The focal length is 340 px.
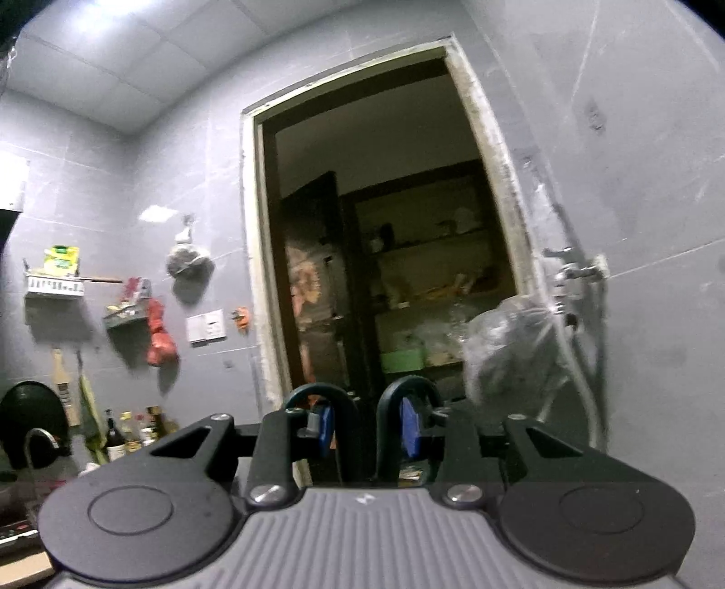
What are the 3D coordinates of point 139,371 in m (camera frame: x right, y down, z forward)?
(-0.927, 0.212, 1.138)

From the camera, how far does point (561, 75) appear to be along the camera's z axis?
39.6 centimetres

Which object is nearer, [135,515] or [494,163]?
[135,515]

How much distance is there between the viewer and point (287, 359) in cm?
101.3

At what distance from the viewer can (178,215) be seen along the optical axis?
107.1cm

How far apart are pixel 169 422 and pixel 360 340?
1017mm

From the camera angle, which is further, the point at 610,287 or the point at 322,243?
the point at 322,243

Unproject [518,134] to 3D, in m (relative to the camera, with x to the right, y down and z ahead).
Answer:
(0.380, -0.466, 0.697)

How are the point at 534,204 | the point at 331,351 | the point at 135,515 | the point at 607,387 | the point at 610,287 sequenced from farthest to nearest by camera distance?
the point at 331,351
the point at 534,204
the point at 607,387
the point at 610,287
the point at 135,515

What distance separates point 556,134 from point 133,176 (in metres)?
1.616

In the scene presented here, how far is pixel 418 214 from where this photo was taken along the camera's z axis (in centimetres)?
206.0

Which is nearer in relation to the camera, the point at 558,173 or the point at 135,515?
the point at 135,515

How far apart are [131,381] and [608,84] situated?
1684 millimetres

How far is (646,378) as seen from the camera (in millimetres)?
372

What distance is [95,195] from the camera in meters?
1.054

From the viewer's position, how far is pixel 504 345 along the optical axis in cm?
55.2

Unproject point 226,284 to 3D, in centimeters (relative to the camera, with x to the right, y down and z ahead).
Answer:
(-44.5, -11.0, 100.0)

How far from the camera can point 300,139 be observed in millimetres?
1816

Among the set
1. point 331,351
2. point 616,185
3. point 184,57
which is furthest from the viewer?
point 331,351

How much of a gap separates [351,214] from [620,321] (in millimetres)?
1877

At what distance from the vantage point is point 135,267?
1.143 m

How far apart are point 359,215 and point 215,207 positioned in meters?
1.289

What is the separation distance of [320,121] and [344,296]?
1.048 metres
